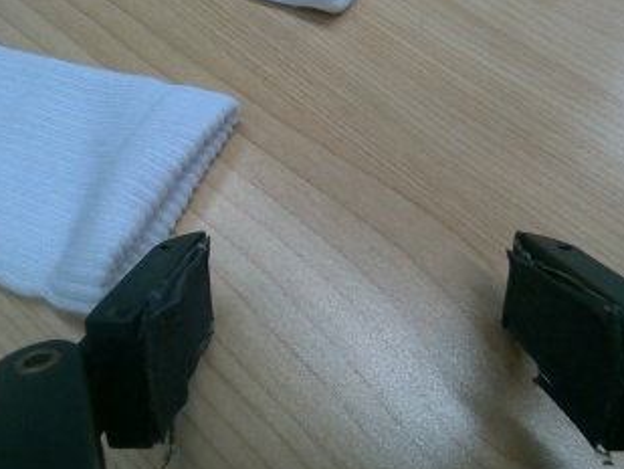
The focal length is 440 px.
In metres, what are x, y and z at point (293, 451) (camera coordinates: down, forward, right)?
(0.046, 0.093, -0.004)

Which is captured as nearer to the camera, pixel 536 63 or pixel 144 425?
pixel 144 425

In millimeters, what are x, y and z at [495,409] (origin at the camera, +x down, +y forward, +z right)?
(39, 96, 41)

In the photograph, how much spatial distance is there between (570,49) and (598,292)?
0.382 ft

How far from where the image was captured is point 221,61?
0.147m

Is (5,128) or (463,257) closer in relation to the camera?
(463,257)

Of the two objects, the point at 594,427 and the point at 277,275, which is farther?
the point at 277,275

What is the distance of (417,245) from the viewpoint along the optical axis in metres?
0.114

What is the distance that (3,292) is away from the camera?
0.112 meters

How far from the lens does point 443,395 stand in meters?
0.097

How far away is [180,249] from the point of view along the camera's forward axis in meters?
0.085

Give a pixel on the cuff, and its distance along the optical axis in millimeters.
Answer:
[23,176], 124 millimeters

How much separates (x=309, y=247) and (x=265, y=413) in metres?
0.041

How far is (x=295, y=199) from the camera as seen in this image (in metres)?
0.122

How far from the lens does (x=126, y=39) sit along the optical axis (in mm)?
153

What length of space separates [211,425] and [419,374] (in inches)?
1.87

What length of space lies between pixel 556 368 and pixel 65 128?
0.138 meters

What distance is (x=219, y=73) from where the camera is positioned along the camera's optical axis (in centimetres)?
14.5
